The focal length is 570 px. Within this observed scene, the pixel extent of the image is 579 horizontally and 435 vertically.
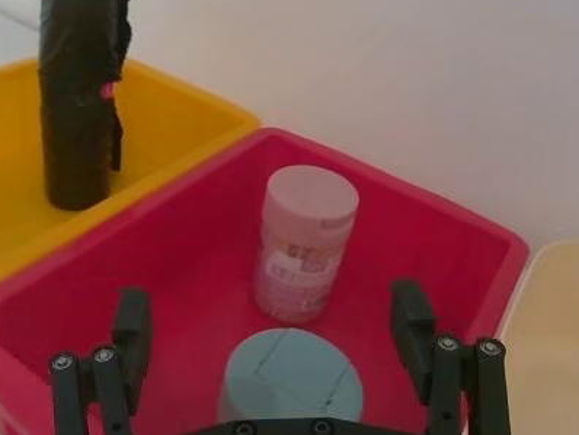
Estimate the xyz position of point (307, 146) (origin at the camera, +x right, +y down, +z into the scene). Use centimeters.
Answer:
(1.1, -4.7, 37.2)

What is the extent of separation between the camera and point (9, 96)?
1.283ft

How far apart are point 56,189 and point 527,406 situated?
314 millimetres

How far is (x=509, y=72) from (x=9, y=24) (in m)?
0.538

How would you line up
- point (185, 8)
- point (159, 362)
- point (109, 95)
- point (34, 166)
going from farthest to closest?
1. point (185, 8)
2. point (34, 166)
3. point (109, 95)
4. point (159, 362)

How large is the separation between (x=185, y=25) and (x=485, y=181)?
0.293 meters

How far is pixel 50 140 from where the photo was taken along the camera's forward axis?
0.354m

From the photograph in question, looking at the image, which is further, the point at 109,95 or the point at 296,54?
the point at 296,54

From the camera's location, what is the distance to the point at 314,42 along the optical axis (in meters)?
0.444

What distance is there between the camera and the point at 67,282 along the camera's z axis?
25.8 cm

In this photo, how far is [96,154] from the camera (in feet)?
1.205

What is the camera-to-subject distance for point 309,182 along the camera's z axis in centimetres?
31.2

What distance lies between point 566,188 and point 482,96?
0.082 m

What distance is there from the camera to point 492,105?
39.4cm

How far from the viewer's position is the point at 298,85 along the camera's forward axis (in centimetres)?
47.0

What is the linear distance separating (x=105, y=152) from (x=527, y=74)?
27.9 cm

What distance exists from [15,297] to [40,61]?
0.160 m

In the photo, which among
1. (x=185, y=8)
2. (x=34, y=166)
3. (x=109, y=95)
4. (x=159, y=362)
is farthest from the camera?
(x=185, y=8)

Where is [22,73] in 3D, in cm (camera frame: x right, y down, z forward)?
(-19.3, -10.4, 39.3)

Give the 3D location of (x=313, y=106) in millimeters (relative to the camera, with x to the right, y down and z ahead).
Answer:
(19, -92, 471)

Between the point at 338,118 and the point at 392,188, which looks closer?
the point at 392,188

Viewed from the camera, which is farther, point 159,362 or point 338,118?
point 338,118

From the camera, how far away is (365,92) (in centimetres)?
44.0
